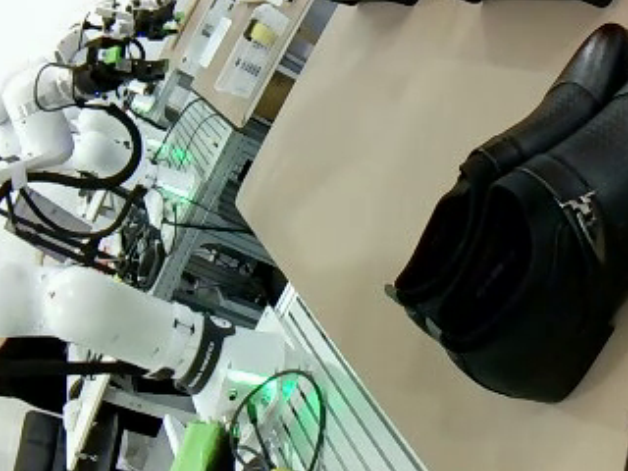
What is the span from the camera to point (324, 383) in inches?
39.14

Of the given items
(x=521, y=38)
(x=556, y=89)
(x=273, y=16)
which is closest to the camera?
(x=556, y=89)

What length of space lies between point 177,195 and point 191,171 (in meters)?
0.100

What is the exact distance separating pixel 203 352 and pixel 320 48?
1.751 feet

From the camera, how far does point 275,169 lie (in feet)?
3.681

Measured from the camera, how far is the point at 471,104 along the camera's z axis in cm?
68.3

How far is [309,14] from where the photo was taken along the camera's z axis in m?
1.915

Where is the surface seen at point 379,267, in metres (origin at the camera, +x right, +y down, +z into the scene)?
(0.066, 0.033, 0.714)

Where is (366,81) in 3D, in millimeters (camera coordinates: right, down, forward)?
(67, -206, 938)

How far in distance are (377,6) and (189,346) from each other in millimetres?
580

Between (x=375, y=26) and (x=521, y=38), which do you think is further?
(x=375, y=26)

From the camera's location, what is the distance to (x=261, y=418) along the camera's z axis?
1.079 m

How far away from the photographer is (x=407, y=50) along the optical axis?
0.873 meters

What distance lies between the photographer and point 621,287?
1.330ft

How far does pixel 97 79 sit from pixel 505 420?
0.952 m

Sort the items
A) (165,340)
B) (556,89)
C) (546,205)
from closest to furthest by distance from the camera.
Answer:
(546,205)
(556,89)
(165,340)

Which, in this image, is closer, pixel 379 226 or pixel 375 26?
pixel 379 226

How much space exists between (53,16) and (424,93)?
12.219ft

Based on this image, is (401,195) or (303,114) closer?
(401,195)

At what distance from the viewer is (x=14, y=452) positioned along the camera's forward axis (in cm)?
310.7

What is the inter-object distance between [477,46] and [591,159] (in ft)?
1.166

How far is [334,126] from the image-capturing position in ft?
3.198

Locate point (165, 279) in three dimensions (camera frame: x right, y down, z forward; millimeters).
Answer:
(-431, 126, 2037)
